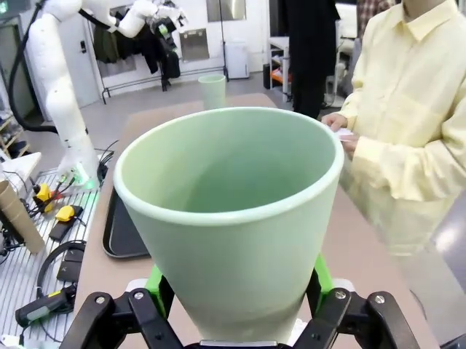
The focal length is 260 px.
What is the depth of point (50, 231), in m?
0.737
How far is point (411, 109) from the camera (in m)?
0.493
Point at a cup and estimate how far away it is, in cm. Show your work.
Pixel: (212, 83)
Edge pixels: (202, 93), (225, 89)
Span in pixels = sqrt((225 - 202)^2 + (93 - 89)^2) = 23 px
True span: about 7.4 cm
Depth = focal length * true span / span in pixels = 260 * 7.4 / 23 = 83.7 cm
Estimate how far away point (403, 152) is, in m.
0.513
